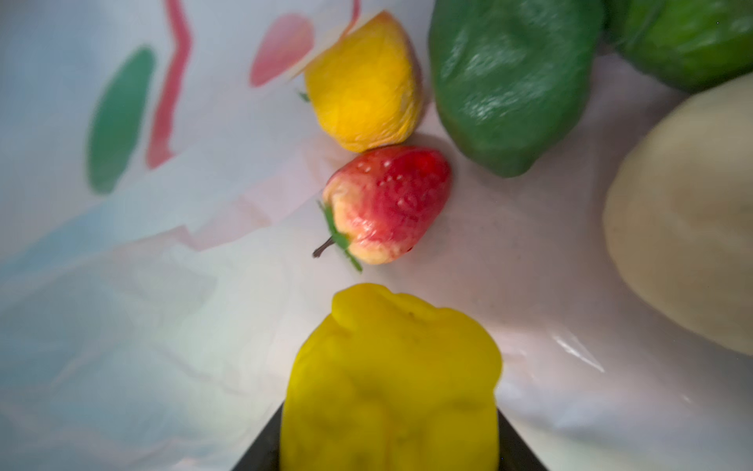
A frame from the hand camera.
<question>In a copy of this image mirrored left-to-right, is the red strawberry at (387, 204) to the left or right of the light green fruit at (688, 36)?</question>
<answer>Right</answer>
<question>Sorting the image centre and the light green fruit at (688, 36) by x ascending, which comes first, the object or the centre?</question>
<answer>The centre</answer>
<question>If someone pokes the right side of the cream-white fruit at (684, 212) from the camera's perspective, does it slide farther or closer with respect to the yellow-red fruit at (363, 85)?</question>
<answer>Closer</answer>
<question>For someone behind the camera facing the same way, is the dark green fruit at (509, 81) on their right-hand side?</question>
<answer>Yes</answer>
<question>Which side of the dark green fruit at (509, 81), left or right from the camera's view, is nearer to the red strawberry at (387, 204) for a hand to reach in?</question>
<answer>Left</answer>
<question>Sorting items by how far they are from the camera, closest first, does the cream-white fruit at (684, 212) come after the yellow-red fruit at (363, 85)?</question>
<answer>No</answer>
